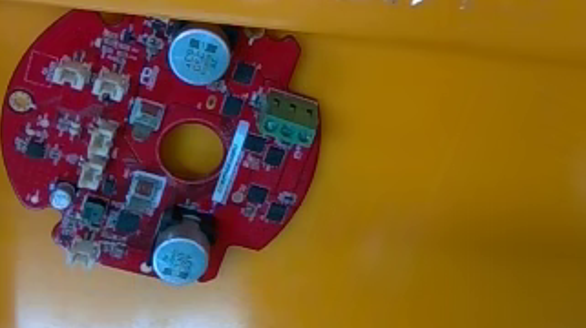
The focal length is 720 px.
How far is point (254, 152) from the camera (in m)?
0.22
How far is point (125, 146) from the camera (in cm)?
21.0
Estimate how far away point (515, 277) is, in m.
0.24
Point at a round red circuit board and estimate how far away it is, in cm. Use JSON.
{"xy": [157, 146], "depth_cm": 21.2}
